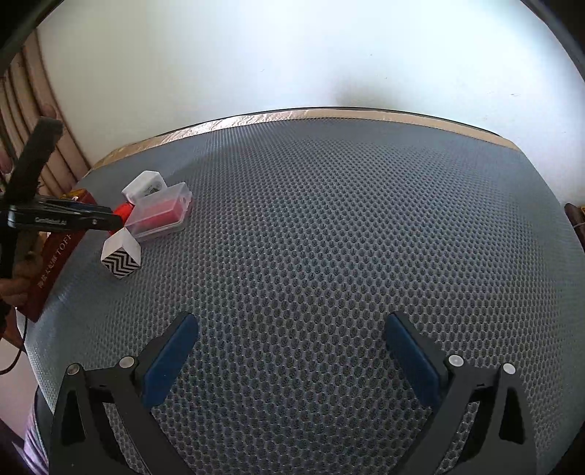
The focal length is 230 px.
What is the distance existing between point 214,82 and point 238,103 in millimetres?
78

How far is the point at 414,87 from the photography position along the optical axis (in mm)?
288

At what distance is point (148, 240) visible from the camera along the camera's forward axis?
0.673 ft

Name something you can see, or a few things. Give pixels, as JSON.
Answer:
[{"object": "honeycomb mat", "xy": [329, 238]}]

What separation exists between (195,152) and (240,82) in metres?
0.199

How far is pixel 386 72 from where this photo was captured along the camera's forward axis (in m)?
0.284

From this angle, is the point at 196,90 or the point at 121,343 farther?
the point at 196,90

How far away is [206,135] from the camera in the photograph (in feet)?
1.197

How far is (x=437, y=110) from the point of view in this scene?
0.307 m

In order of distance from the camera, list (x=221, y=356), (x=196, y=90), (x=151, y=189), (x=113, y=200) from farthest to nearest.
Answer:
(x=196, y=90) → (x=113, y=200) → (x=151, y=189) → (x=221, y=356)

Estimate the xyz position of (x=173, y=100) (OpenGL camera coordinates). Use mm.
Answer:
(-298, 377, -415)

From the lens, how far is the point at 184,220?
0.675 ft

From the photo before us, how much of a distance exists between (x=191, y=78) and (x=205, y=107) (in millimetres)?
87

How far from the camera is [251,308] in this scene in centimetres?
13.8

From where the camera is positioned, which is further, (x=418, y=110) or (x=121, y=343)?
(x=418, y=110)

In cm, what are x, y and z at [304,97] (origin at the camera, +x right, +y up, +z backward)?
(2.4, 30.6, -37.6)

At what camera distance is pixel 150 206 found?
0.666 feet

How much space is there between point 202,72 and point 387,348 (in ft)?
1.844
